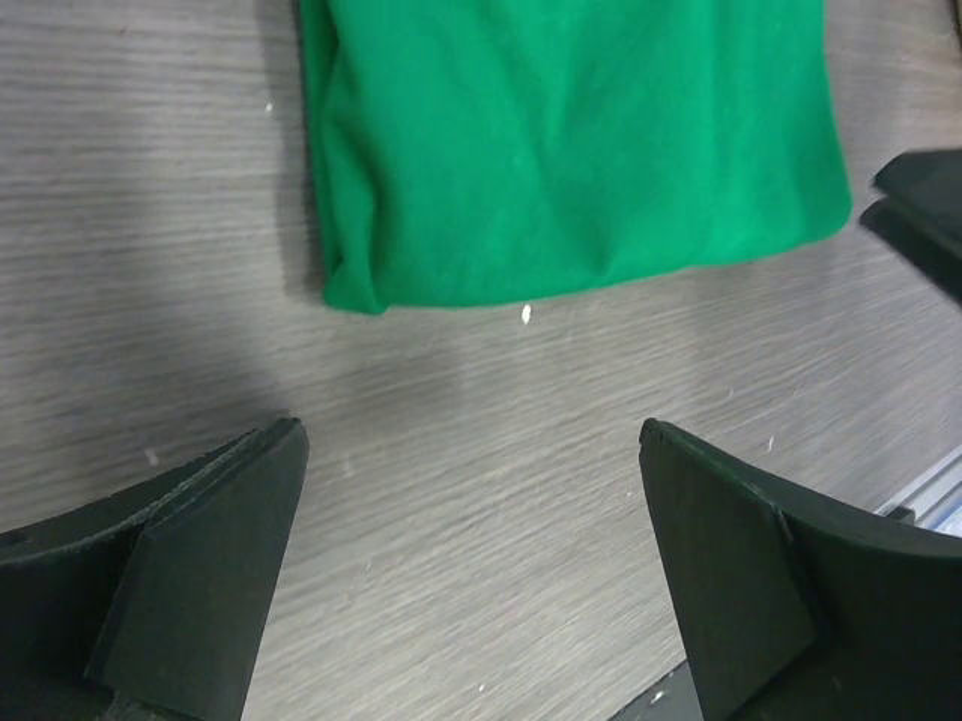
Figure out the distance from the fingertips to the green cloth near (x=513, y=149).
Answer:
0.077 metres.
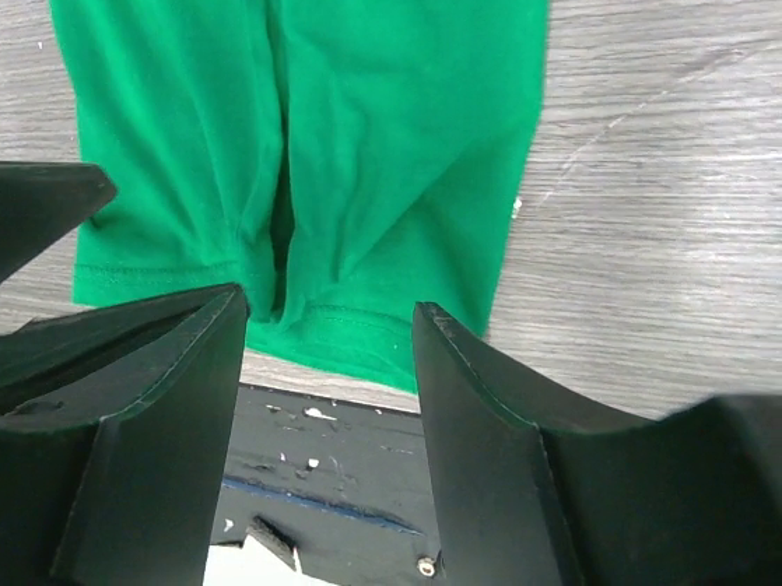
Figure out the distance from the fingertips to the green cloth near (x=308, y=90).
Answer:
0.107 metres.
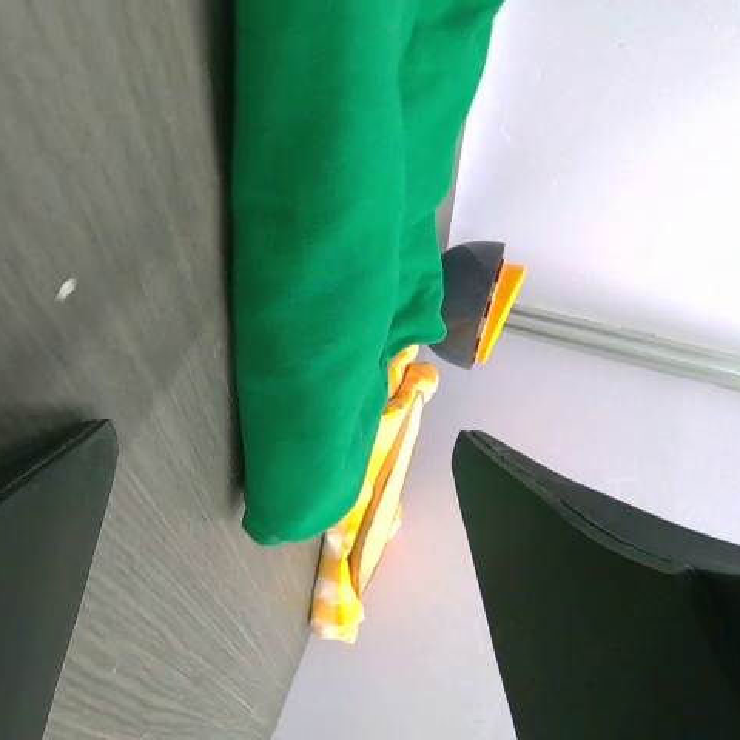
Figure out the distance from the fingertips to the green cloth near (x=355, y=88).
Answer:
0.088 metres.
